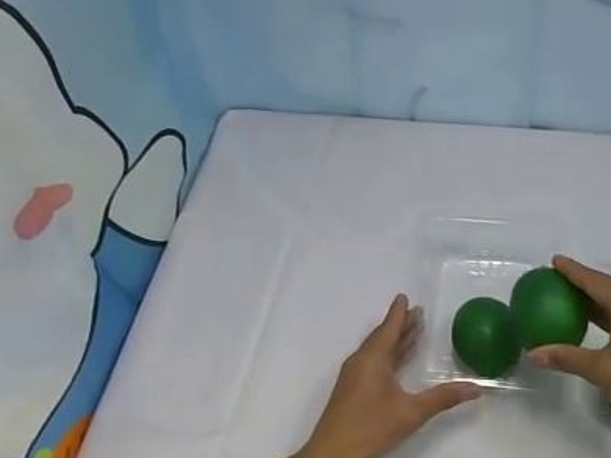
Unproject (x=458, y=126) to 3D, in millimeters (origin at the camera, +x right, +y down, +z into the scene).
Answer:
(162, -120, 800)

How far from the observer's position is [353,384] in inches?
21.50

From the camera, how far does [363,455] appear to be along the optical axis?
0.52m

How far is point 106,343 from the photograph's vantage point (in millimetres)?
667

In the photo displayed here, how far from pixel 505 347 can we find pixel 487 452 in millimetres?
92

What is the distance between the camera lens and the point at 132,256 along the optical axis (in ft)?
2.30

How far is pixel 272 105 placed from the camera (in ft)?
2.71

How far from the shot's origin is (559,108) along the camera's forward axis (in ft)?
2.48

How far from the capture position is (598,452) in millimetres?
563

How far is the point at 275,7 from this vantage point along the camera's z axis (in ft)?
2.27

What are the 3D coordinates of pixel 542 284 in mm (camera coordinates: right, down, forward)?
(165, 43, 516)

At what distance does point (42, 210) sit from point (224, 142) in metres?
0.27

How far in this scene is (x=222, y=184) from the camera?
0.78 metres

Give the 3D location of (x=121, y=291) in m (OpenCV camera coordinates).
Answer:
(-0.155, 0.061, 0.690)

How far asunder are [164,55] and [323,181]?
0.621ft
